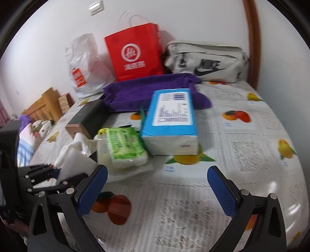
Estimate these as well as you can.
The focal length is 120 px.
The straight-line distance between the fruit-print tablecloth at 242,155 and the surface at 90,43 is 67cm.
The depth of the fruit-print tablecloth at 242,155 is 18cm.
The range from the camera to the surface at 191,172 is 18cm.
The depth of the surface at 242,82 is 43cm.
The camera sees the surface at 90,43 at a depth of 37cm.
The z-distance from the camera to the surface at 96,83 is 49cm.
